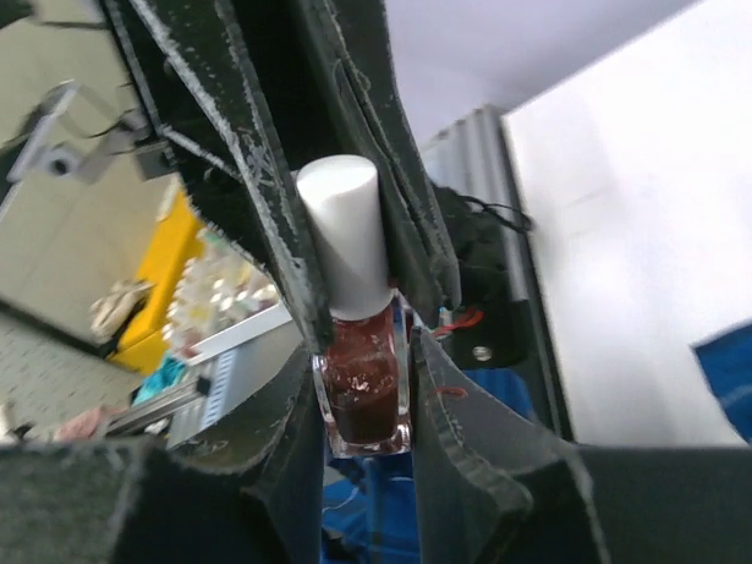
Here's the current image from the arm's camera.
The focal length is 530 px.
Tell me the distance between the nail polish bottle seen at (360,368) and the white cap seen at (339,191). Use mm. About 37 mm, straight-line.
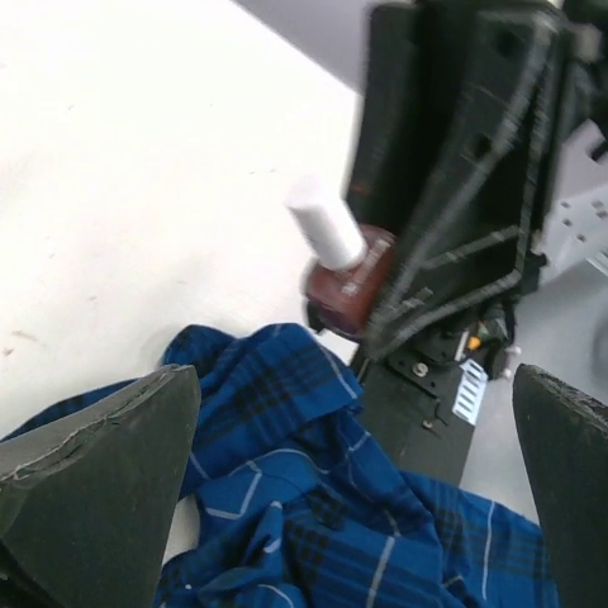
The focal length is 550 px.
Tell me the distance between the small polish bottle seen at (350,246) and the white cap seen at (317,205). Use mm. About 22 mm, straight-line.
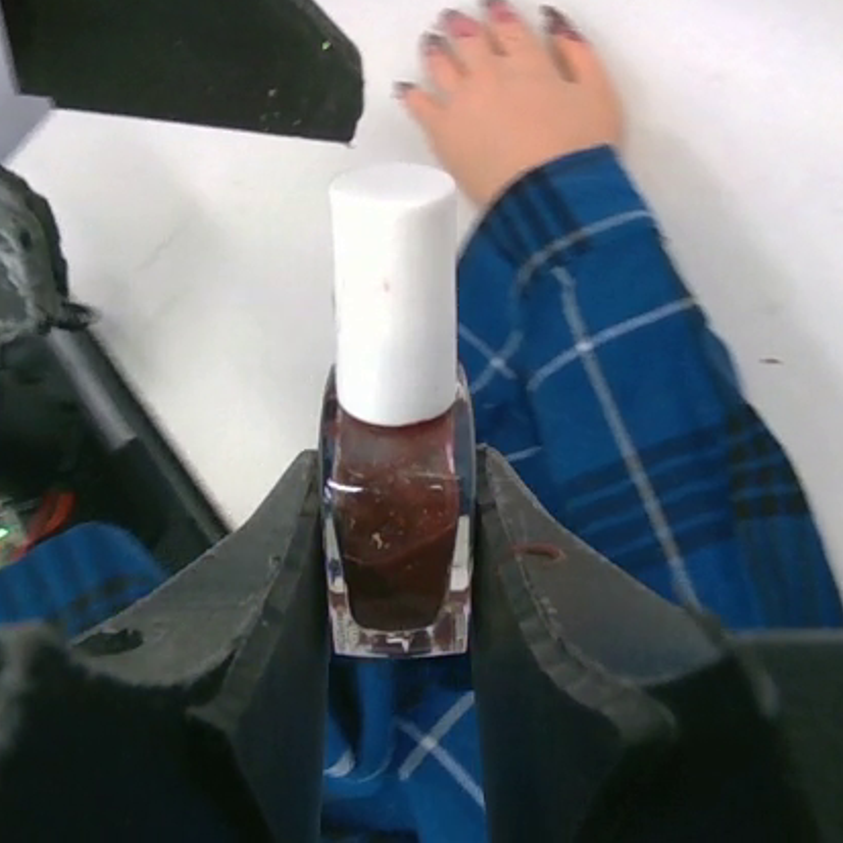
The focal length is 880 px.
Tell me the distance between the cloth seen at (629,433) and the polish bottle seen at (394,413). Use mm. About 205 mm, straight-line.
